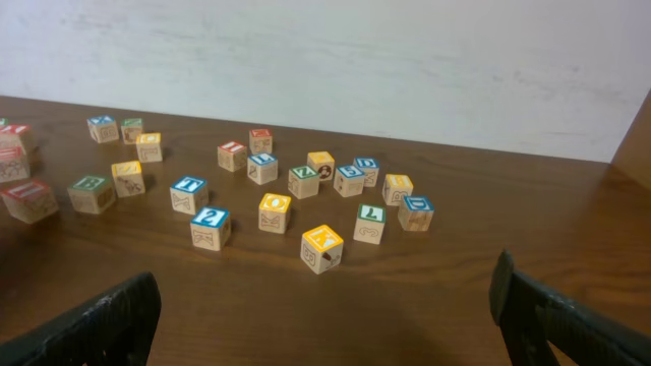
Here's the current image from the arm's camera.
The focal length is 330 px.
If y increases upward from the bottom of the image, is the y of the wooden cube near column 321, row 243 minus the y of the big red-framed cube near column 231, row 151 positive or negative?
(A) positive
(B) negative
(B) negative
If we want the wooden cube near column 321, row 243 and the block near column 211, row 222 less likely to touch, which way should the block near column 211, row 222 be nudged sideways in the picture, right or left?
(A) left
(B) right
(A) left
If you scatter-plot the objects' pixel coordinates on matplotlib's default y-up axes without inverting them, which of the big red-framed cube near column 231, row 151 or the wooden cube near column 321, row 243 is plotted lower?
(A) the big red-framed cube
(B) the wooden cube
(A) the big red-framed cube
